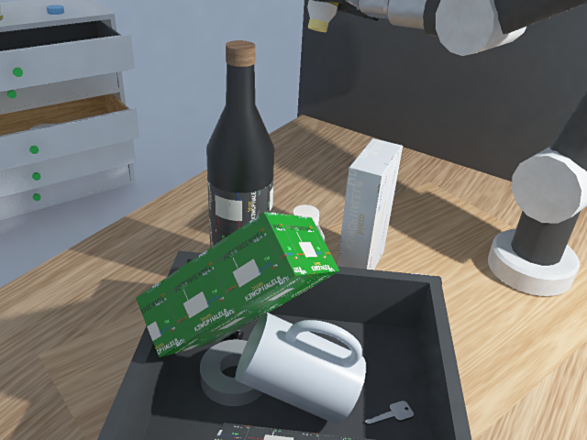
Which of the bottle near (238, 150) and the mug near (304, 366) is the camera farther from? The bottle
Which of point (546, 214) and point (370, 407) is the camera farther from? Point (546, 214)
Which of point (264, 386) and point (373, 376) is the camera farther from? Point (373, 376)
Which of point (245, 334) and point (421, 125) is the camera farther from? Point (421, 125)
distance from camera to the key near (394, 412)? 56.2 centimetres
